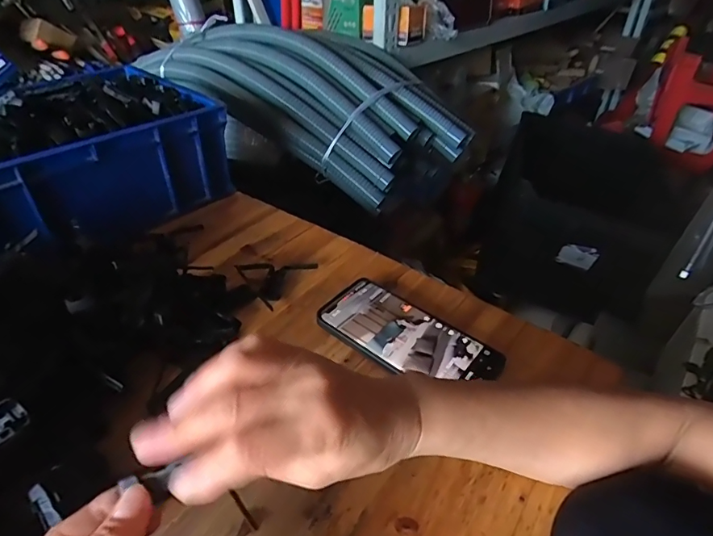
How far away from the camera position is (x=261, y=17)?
1108 millimetres

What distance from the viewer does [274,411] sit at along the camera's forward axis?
0.210 meters

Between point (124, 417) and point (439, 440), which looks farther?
point (124, 417)

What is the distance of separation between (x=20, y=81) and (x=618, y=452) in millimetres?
1768

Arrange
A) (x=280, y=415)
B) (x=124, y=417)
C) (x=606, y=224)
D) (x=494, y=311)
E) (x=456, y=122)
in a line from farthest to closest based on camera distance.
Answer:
1. (x=606, y=224)
2. (x=456, y=122)
3. (x=494, y=311)
4. (x=124, y=417)
5. (x=280, y=415)

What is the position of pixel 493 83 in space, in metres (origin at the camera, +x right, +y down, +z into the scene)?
(0.414, -0.558, 1.360)

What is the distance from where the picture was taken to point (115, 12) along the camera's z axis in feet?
5.760

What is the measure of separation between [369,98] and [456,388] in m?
0.571

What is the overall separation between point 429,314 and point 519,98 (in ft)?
4.191

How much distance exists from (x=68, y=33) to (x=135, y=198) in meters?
1.369

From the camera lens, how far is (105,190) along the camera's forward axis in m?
0.512

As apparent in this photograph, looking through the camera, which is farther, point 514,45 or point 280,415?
point 514,45

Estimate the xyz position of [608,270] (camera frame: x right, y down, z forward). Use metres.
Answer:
(0.623, 0.007, 1.111)

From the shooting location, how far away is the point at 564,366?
1.348 ft

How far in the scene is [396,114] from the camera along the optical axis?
0.743 metres

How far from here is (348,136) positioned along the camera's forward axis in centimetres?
73.5

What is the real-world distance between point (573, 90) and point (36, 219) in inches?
72.56

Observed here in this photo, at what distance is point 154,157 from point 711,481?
22.99 inches

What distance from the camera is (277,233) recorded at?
21.72 inches

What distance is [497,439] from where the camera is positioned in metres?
0.267

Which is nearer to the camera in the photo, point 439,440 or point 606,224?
point 439,440

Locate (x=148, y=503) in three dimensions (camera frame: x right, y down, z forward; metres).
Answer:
(-0.099, 0.112, 0.214)

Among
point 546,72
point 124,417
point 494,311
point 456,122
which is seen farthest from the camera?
point 546,72
